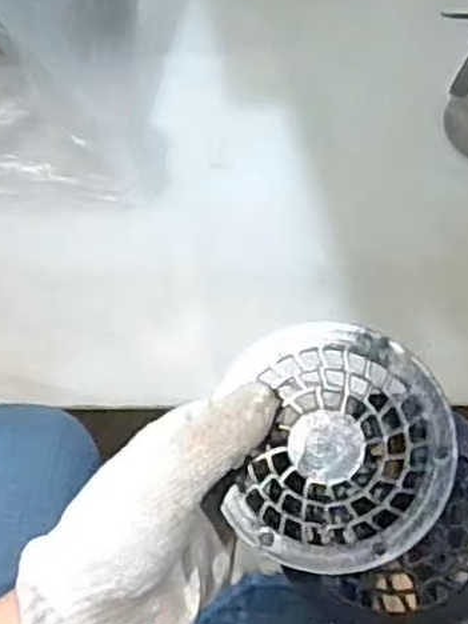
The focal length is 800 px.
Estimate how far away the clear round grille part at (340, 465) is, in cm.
32.7
